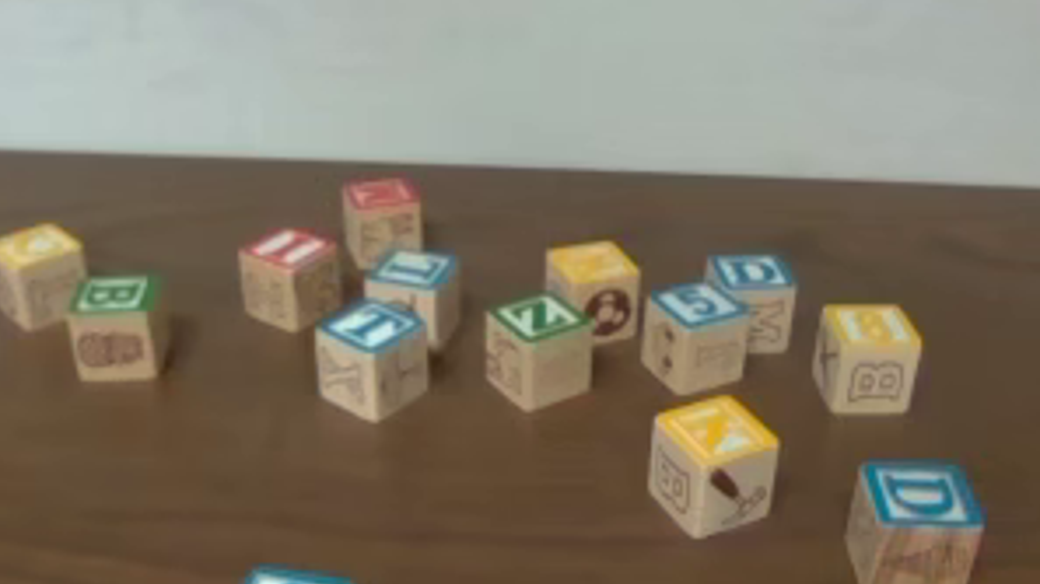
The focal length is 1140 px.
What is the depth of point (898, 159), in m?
0.595
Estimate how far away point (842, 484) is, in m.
0.390
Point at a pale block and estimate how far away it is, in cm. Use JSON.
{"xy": [870, 337], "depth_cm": 41.3}
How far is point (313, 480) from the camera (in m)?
0.387
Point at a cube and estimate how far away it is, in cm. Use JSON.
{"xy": [716, 452], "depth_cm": 35.3}
